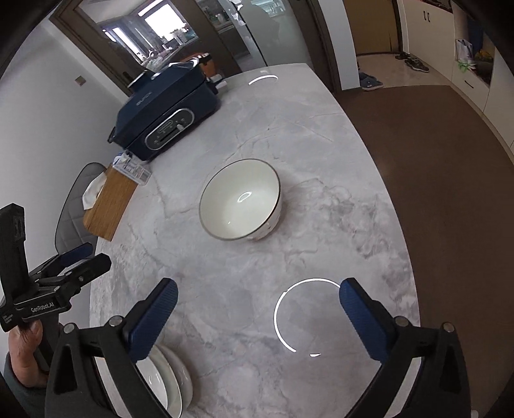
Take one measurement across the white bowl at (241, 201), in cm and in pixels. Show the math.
True size ~ 11.4 cm
Edges: (239, 160), (241, 237)
Apparent size = sqrt((241 - 239)**2 + (237 - 160)**2) = 77 px
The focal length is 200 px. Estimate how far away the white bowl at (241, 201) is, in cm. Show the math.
Distance = focal length * true size / apparent size = 200 * 11.4 / 77 = 29.6 cm
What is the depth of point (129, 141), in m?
0.424
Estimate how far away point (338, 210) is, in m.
0.260
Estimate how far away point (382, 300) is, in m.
0.191
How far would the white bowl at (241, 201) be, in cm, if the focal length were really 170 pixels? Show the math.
Distance = focal length * true size / apparent size = 170 * 11.4 / 77 = 25.2 cm
